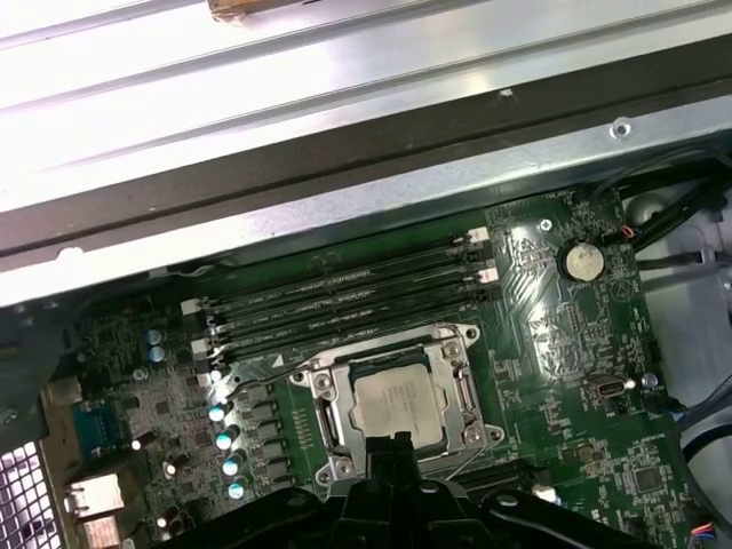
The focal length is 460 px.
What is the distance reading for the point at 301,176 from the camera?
0.297 feet

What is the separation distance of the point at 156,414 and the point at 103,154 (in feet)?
0.50

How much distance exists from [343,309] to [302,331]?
2.5 centimetres

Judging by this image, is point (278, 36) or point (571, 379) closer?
point (571, 379)

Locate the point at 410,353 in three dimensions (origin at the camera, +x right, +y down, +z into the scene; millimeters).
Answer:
(24, 39, 236)

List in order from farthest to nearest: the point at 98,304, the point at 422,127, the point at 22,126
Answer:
1. the point at 22,126
2. the point at 98,304
3. the point at 422,127

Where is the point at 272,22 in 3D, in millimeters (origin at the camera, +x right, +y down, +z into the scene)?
(-53, -149, 261)

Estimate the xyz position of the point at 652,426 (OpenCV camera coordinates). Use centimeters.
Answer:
(15.5, 7.9, 24.2)

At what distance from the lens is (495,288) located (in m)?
0.24

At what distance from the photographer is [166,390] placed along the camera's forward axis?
0.789 ft

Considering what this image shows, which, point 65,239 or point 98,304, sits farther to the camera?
point 98,304

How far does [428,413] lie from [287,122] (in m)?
0.18

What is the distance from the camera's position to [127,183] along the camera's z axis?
90 mm

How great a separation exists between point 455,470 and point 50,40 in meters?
0.33

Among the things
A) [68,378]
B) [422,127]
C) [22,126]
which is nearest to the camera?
[422,127]

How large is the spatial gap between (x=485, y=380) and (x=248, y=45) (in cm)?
23.1

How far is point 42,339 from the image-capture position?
18.5 centimetres

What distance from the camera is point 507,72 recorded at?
26.6 cm

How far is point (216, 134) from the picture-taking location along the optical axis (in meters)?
0.26

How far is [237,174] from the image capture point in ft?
0.29

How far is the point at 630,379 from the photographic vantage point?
232mm

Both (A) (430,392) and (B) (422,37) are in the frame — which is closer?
(A) (430,392)

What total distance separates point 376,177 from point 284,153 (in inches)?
0.75
